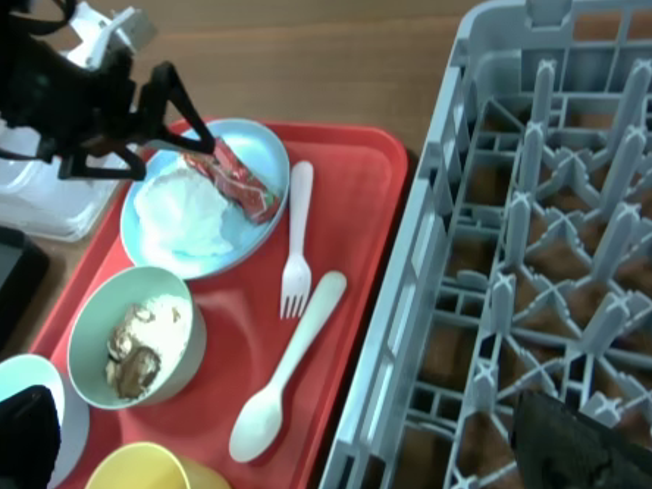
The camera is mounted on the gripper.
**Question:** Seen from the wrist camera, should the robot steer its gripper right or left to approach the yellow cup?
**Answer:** left

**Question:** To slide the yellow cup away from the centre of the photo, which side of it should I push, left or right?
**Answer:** right

